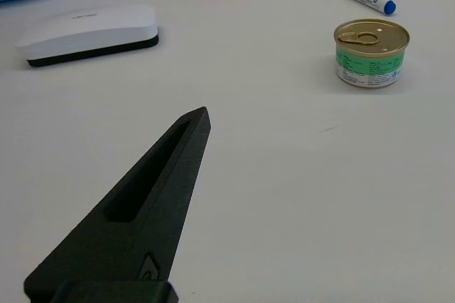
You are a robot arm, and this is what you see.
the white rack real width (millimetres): Can't see any white rack
the gold-lidded green tin can breadth (millimetres): 67
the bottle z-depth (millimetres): Not in this picture
